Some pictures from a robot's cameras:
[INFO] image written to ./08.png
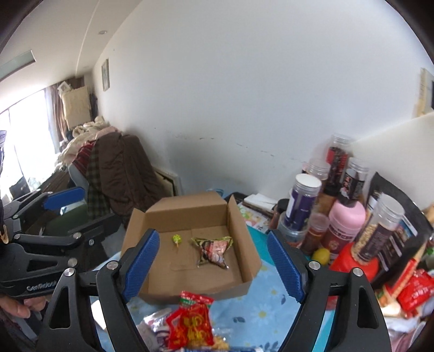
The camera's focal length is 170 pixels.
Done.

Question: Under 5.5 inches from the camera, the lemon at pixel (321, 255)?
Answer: No.

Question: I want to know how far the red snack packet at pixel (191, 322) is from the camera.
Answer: 8.1 inches.

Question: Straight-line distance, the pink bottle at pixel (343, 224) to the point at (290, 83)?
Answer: 15.9 inches.

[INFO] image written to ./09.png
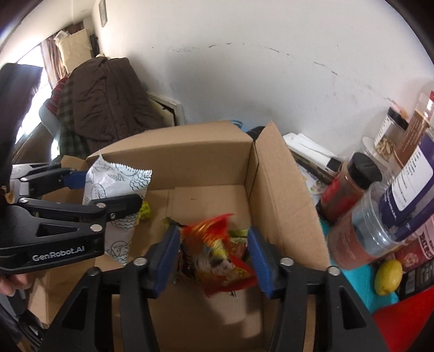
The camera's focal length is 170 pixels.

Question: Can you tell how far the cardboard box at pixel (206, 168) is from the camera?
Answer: 8.6 inches.

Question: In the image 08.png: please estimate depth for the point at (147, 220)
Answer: 16.9 inches.

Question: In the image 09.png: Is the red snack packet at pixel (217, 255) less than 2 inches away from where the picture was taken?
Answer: No.

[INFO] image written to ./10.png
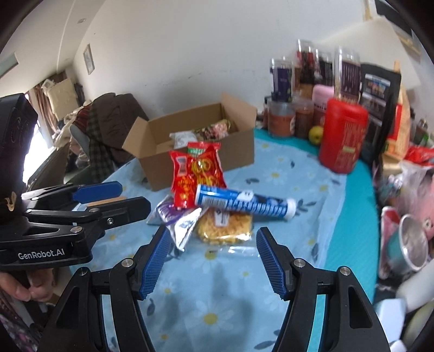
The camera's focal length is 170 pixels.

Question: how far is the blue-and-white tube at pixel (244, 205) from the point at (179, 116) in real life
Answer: 14.8 inches.

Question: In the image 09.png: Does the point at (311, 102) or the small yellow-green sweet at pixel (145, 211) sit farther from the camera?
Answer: The point at (311, 102).

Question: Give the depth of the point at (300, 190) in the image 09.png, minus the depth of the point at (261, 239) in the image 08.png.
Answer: -14.0 inches.

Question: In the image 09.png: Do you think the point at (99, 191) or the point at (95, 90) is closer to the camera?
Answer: The point at (99, 191).

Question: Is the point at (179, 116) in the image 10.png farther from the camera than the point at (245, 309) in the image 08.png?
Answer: Yes.

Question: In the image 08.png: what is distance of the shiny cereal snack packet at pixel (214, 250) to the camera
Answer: 14.3 inches.

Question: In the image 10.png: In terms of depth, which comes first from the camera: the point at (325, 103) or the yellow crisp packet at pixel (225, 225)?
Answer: The yellow crisp packet at pixel (225, 225).

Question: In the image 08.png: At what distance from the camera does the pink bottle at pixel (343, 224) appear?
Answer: 11.8 inches.

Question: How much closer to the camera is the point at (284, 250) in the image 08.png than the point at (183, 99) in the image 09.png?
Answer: 21.6 inches.

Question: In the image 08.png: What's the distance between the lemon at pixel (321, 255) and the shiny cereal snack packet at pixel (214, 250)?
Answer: 10.7 inches.

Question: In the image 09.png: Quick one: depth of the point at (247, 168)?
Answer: 8.7 inches.

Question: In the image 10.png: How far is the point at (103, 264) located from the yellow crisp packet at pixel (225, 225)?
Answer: 8.5 inches.

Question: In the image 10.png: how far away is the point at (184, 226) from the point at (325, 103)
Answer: 17.6 inches.

